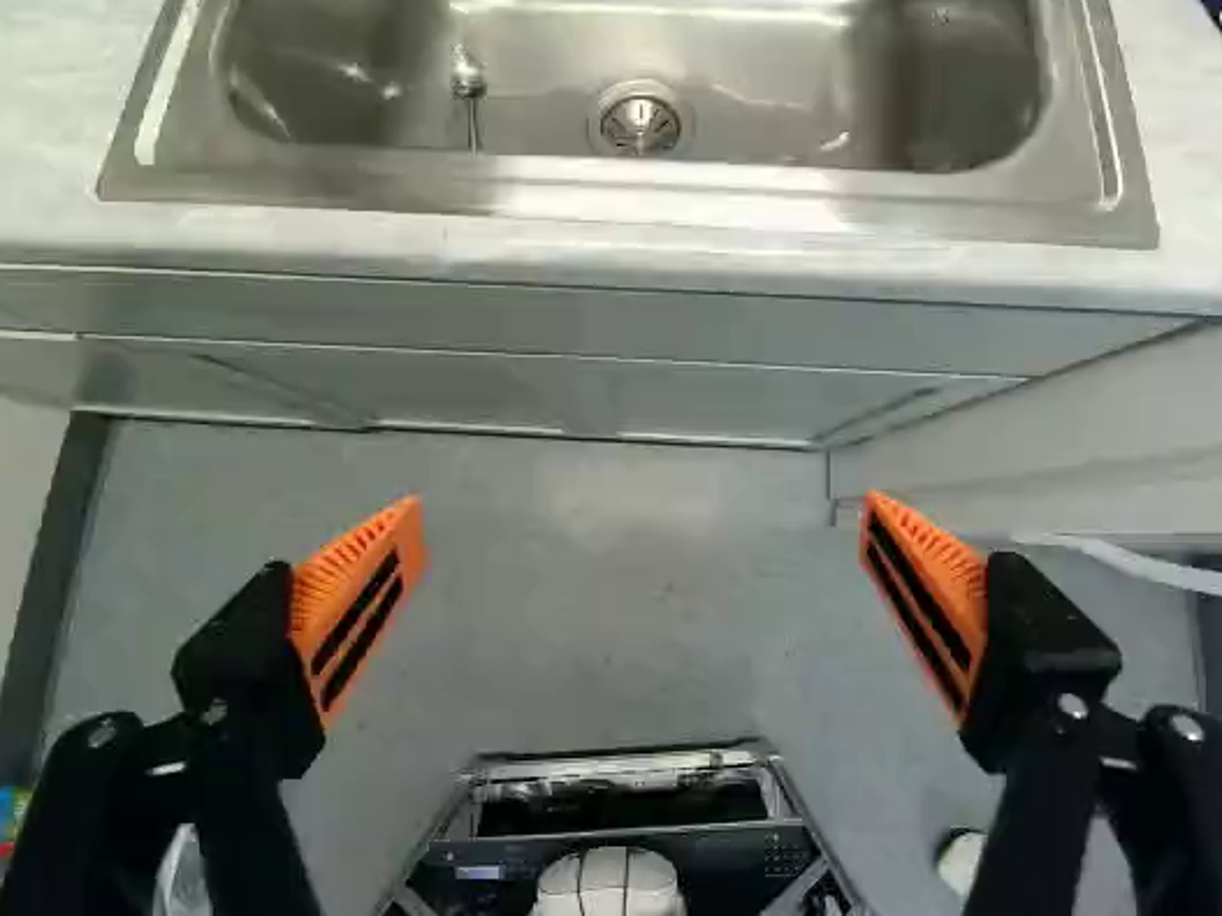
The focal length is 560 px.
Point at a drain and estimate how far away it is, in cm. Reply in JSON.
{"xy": [641, 121], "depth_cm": 59.2}
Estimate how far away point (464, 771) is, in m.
1.016
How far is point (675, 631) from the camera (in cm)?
106.8
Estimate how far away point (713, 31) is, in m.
0.596
